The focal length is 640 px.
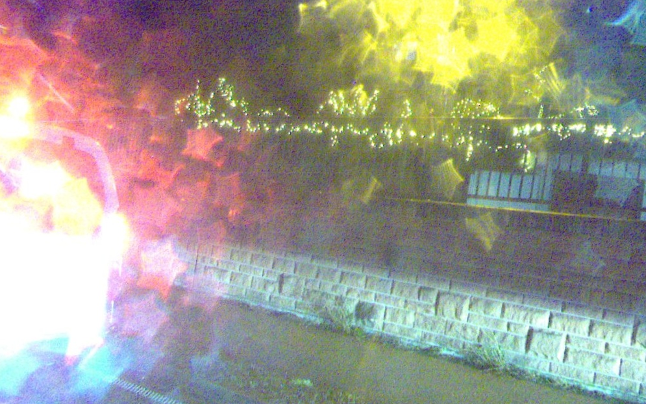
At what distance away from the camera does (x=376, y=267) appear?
7.85 meters

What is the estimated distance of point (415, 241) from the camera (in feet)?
24.8

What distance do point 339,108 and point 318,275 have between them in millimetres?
12974

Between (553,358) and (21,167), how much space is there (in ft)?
16.6

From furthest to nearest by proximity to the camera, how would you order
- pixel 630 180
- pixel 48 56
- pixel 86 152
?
pixel 630 180 → pixel 86 152 → pixel 48 56

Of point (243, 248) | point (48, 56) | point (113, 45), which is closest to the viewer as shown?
point (48, 56)

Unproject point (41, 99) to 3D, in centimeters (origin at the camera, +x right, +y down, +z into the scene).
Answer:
(-176, -62, 428)

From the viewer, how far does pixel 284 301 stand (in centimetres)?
868

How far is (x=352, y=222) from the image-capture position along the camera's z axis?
8148mm

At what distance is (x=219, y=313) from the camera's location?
918 cm

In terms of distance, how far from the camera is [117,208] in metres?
4.69

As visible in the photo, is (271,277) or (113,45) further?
(113,45)

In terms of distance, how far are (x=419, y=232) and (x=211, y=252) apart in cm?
354

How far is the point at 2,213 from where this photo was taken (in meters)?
3.96

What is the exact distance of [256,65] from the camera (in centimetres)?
2235

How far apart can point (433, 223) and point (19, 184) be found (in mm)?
4587

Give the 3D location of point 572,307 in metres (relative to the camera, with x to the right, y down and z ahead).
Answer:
(2.56, 1.04, 6.30)

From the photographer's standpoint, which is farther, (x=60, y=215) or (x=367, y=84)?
(x=367, y=84)

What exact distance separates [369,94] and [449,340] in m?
14.7

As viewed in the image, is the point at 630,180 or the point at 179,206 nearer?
the point at 179,206

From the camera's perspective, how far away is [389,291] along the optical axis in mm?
7707

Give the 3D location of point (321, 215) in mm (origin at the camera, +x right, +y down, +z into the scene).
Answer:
(3, 169, 8466)

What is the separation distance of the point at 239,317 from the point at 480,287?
361 cm
